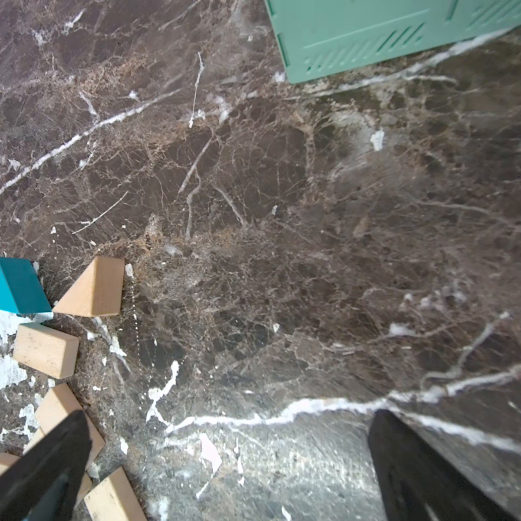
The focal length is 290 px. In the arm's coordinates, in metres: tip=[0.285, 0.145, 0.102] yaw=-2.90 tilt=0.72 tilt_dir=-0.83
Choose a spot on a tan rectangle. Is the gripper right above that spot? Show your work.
Tan rectangle: pixel (44, 346)
Spot straight below the gripper: (288, 374)
Offset right in the image ≈ -0.195 m
Offset up in the image ≈ 0.008 m
Image right, in the arm's axes = (cos(yaw), sin(yaw)) = (cos(-2.90), sin(-2.90)) = (-0.971, -0.239)
Image up, in the arm's axes = (-sin(yaw), cos(yaw)) = (0.239, -0.971)
Move = offset right · image right + offset up · image up = -0.195 · (-0.971, -0.239) + 0.008 · (0.239, -0.971) = (0.191, 0.039) m
Goal = tip + move = (0.285, 0.145) + (0.191, 0.039) = (0.476, 0.184) m
Length of the move = √(0.191² + 0.039²) = 0.195 m
Lined up (within 0.02 m)? 0.195 ≥ 0.02, so no
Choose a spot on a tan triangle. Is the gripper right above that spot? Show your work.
Tan triangle: pixel (93, 295)
Spot straight below the gripper: (288, 374)
Offset right in the image ≈ -0.128 m
Offset up in the image ≈ 0.044 m
Image right, in the arm's axes = (cos(yaw), sin(yaw)) = (cos(-2.90), sin(-2.90)) = (-0.971, -0.239)
Image up, in the arm's axes = (-sin(yaw), cos(yaw)) = (0.239, -0.971)
Move = offset right · image right + offset up · image up = -0.128 · (-0.971, -0.239) + 0.044 · (0.239, -0.971) = (0.135, -0.012) m
Goal = tip + move = (0.285, 0.145) + (0.135, -0.012) = (0.420, 0.133) m
Length of the move = √(0.135² + (-0.012)²) = 0.136 m
Lined up (within 0.02 m)? 0.136 ≥ 0.02, so no
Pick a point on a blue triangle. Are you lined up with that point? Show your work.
Blue triangle: pixel (18, 295)
Spot straight below the gripper: (288, 374)
Offset right in the image ≈ -0.215 m
Offset up in the image ≈ 0.046 m
Image right, in the arm's axes = (cos(yaw), sin(yaw)) = (cos(-2.90), sin(-2.90)) = (-0.971, -0.239)
Image up, in the arm's axes = (-sin(yaw), cos(yaw)) = (0.239, -0.971)
Move = offset right · image right + offset up · image up = -0.215 · (-0.971, -0.239) + 0.046 · (0.239, -0.971) = (0.220, 0.007) m
Goal = tip + move = (0.285, 0.145) + (0.220, 0.007) = (0.505, 0.152) m
Length of the move = √(0.220² + 0.007²) = 0.220 m
Lined up (within 0.02 m)? 0.220 ≥ 0.02, so no
